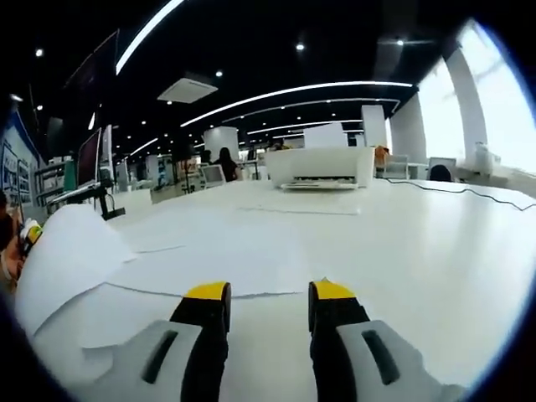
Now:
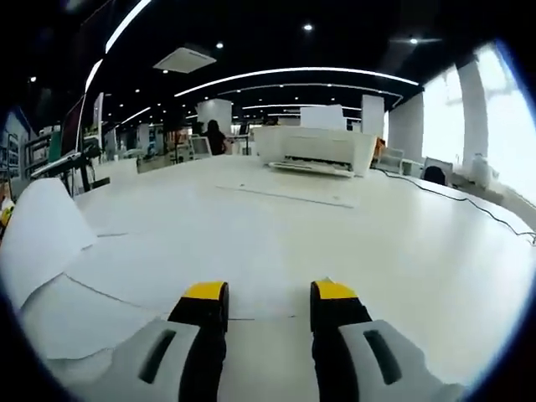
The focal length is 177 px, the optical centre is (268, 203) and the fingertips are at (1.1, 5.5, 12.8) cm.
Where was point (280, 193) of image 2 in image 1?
[291, 211]
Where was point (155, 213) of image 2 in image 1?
[184, 233]
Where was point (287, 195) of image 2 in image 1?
[298, 212]
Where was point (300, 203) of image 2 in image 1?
[310, 216]
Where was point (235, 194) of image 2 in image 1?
[253, 214]
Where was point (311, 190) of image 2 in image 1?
[320, 206]
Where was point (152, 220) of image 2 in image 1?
[182, 239]
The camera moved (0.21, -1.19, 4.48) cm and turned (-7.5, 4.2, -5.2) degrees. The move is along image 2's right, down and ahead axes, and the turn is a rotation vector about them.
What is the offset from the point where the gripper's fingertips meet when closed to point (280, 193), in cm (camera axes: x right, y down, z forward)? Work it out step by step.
In image 1: (291, 211)
Lens distortion: small
With the camera's turn undone = (291, 211) rotated by (7.5, -4.2, 5.2) degrees = (278, 189)
Disparity in y = 189 - 193 = -4 px, too small to triangulate
Depth ≈ 34.2 cm
Right of the camera = (x - centre x) * depth / focal length = (280 - 268) * 34.2 / 177 = 2.3 cm
Down from the camera = (y - centre y) * depth / focal length = (193 - 203) * 34.2 / 177 = -1.9 cm
Offset = (right, down, depth) - fingertips = (2.3, -1.9, 34.2) - (1.1, 5.5, 12.8) = (1.2, -7.4, 21.4) cm
Is that point where the fingertips would close? no
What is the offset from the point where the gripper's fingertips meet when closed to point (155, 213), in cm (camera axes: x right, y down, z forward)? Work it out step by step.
In image 1: (184, 233)
Lens distortion: too large to triangulate
Depth ≈ 24.0 cm
Right of the camera ≈ -18.0 cm
Down from the camera ≈ 1.7 cm
Offset = (right, down, depth) - fingertips = (-18.0, 1.7, 24.0) - (1.1, 5.5, 12.8) = (-19.1, -3.8, 11.2) cm
Is that point where the fingertips would close? no
